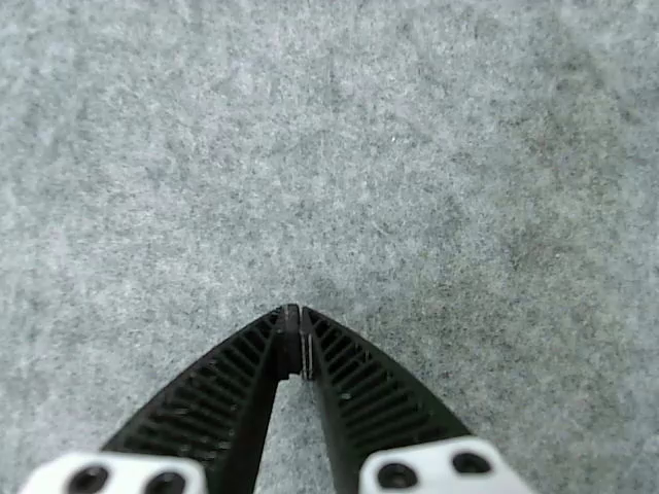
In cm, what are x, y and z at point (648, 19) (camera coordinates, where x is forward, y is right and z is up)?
(16.8, 12.0, 8.1)

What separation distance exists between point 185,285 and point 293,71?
89 millimetres

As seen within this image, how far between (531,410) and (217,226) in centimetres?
12.5

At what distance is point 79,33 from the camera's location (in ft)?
0.601

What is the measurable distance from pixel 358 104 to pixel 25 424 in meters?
0.167

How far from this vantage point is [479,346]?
161mm

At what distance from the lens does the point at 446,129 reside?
0.555ft

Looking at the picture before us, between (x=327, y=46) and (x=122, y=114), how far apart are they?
8.2 centimetres

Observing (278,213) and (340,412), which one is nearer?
(340,412)

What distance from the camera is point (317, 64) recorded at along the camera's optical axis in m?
0.175

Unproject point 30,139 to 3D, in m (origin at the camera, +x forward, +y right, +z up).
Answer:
(0.180, -0.110, 0.039)

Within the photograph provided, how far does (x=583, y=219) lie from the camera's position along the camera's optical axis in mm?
163

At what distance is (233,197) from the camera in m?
0.173

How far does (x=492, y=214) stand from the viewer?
6.49 inches

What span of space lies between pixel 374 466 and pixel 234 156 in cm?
12.7

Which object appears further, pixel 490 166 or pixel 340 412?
pixel 490 166

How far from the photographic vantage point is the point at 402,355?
162 mm

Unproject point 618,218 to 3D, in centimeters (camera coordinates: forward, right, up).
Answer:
(16.2, 10.4, 0.8)

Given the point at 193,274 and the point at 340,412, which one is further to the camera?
the point at 193,274

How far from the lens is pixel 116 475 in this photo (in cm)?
7.1
